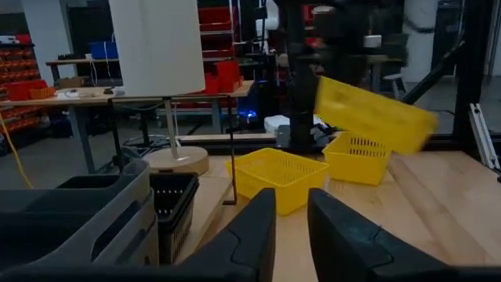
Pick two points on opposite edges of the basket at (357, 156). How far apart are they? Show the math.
Actual size ≈ 12.3 cm
Opposite edges: (324, 150), (385, 170)
Size in the image = √((385 - 324)² + (170 - 150)²) = 64 px
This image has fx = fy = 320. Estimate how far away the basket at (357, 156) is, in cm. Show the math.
Depth = focal length · actual size / size in the image = 320 · 12.3 / 64 = 61.5 cm
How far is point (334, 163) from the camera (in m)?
0.620
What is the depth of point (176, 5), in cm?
59.8
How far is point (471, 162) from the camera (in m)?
0.698
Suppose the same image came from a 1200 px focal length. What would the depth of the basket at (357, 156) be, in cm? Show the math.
Depth = focal length · actual size / size in the image = 1200 · 12.3 / 64 = 230.6 cm
